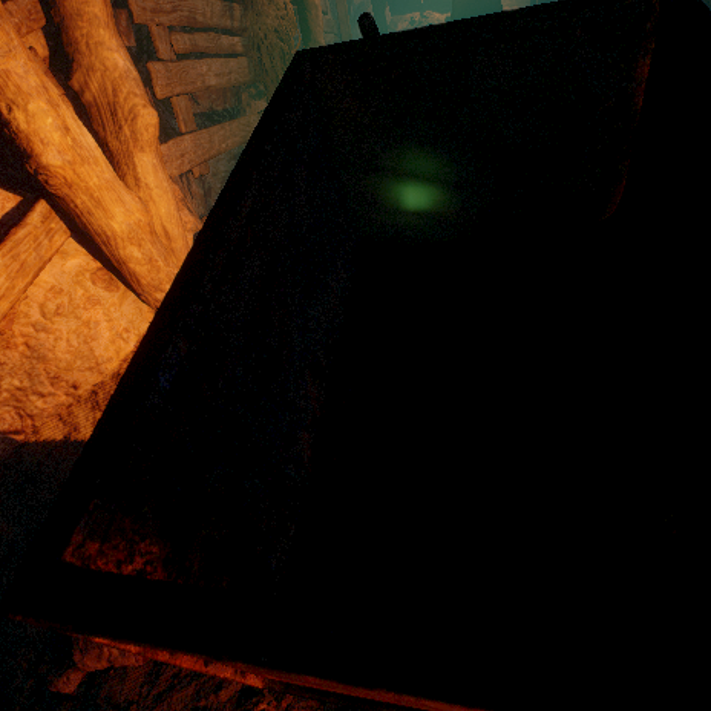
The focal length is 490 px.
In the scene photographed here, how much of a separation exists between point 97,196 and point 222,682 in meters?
2.24

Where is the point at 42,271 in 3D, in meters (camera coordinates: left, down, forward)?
(1.64, -0.45, 2.49)

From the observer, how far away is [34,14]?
2340 millimetres

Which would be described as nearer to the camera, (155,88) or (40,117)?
(40,117)

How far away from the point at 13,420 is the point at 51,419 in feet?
0.57

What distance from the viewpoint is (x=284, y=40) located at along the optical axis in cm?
497

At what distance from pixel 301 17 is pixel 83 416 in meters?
6.35

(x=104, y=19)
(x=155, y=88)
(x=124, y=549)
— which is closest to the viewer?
(x=124, y=549)

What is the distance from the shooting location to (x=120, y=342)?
2.82 metres

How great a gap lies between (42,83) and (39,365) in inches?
54.4

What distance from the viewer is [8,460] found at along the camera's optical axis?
8.43ft

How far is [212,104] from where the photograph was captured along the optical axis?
514 cm

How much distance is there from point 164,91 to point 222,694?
3.61m

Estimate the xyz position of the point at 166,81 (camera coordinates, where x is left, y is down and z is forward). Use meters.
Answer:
(1.40, -2.05, 3.40)

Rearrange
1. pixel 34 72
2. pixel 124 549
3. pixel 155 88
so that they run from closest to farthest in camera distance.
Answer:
pixel 124 549, pixel 34 72, pixel 155 88

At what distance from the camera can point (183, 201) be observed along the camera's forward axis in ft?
11.2

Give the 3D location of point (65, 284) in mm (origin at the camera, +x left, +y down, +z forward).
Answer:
(1570, -402, 2583)

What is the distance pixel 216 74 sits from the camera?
4.13 meters

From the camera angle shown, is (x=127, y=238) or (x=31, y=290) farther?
(x=127, y=238)

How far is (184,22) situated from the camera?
3641 millimetres

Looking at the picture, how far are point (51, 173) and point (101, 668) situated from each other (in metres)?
2.07

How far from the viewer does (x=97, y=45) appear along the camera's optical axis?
96.2 inches
